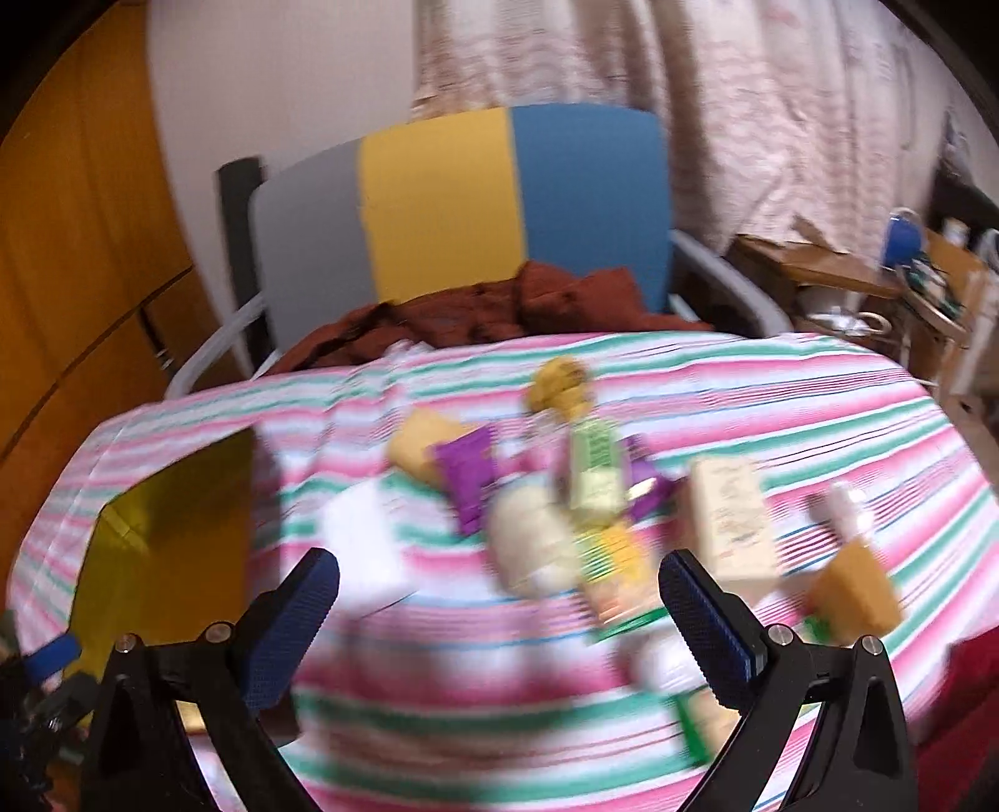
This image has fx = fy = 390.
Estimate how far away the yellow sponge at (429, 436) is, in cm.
29.8
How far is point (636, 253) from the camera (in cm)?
81.4
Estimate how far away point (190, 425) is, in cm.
43.9
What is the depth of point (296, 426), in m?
0.388
